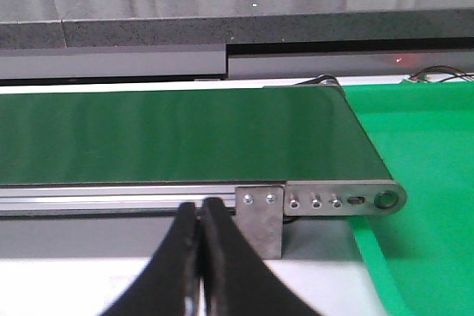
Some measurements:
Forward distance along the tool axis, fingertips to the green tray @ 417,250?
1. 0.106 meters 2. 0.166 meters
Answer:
2. 0.166 meters
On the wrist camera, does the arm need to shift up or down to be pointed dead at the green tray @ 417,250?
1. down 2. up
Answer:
1. down
